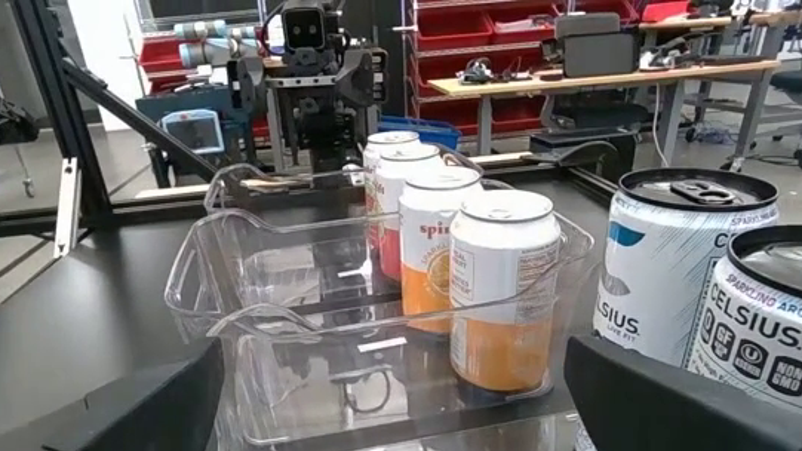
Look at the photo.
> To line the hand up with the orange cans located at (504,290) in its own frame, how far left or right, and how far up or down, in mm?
79mm right; 53mm down.
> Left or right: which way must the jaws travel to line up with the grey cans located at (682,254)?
Right.
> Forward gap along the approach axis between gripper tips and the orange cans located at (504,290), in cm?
~16.1cm.
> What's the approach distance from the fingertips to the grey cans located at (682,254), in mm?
~77mm.
